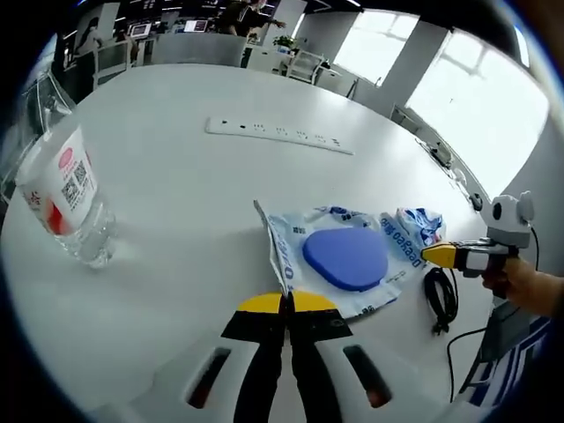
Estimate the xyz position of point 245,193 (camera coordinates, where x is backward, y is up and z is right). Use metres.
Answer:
(-0.200, 0.017, -0.046)

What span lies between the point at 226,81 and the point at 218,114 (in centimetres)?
25.1

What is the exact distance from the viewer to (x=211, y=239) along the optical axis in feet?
0.51

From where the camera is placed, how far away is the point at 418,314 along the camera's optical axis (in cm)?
17.1

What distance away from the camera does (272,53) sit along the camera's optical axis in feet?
6.97

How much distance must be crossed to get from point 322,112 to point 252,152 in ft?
1.13

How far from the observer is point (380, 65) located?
87.39 inches

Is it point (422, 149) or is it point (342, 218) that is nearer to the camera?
point (342, 218)

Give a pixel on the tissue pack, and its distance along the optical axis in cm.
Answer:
(414, 227), 24.0 cm

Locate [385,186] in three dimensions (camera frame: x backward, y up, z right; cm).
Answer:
(-33.1, 4.5, 19.4)

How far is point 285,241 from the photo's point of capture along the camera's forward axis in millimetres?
157

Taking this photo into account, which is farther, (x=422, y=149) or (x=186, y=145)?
(x=422, y=149)

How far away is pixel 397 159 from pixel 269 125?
1.328 ft

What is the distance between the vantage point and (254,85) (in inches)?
18.15

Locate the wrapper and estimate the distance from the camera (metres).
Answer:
(284, 256), 0.135 metres

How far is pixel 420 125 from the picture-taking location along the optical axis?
70.39 inches

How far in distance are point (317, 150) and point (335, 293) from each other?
0.25 meters

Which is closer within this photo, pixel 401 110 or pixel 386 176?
pixel 386 176

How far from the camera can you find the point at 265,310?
0.08 metres
